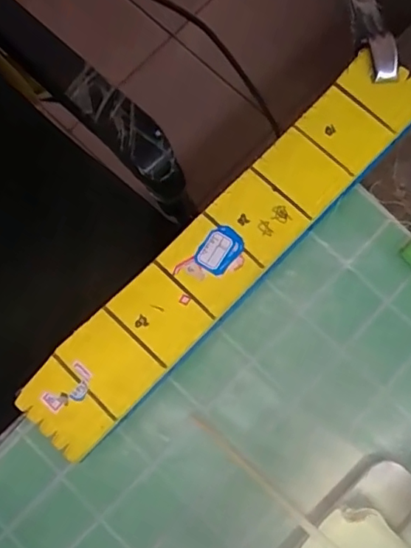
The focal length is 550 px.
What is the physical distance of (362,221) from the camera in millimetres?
394

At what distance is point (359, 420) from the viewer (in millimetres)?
361

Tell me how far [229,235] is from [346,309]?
0.316 feet

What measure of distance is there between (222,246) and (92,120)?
0.599ft

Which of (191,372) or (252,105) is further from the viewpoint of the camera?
(252,105)

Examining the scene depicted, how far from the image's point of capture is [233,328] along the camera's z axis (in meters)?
0.380

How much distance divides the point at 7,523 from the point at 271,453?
0.178 metres

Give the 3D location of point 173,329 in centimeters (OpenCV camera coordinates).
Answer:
(-2.1, 3.6, 36.0)

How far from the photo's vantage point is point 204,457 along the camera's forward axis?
364 millimetres

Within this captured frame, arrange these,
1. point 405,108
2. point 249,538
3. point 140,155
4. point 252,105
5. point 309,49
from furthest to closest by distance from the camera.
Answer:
point 309,49 > point 252,105 > point 140,155 > point 405,108 > point 249,538

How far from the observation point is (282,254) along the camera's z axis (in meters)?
0.376

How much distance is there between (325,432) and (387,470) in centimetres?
4.6

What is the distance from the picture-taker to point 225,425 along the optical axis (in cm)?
36.7

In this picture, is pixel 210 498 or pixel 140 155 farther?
pixel 140 155

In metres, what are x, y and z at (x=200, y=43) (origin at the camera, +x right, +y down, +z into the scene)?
(-0.010, -0.491, 1.216)

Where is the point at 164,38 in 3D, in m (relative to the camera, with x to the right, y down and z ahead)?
(-0.090, -0.526, 1.278)

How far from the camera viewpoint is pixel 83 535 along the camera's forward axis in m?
0.360

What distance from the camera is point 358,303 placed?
1.247ft

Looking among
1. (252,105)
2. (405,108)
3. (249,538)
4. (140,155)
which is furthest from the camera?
(252,105)

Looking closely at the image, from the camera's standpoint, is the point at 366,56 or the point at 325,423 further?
the point at 366,56

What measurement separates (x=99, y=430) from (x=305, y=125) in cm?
24.6

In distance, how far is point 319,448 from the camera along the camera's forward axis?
0.359 meters
